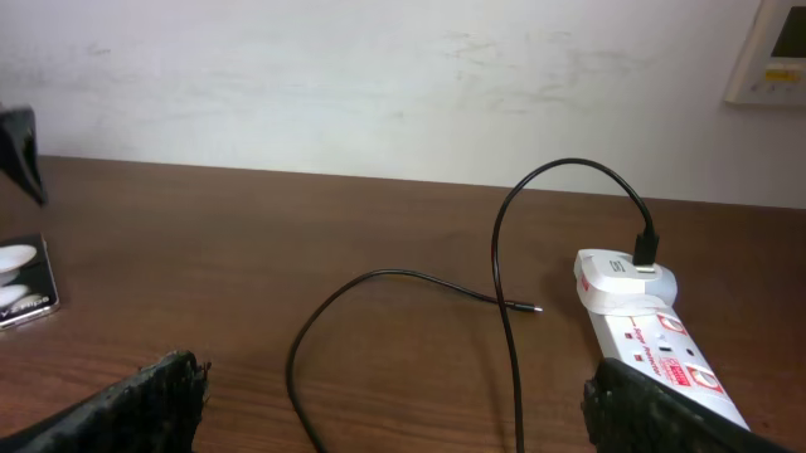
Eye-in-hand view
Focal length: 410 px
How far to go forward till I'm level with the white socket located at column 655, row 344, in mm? approximately 168 mm
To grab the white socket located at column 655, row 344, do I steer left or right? right
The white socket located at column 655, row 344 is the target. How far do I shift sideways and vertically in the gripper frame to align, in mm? right 190 mm, down 135 mm
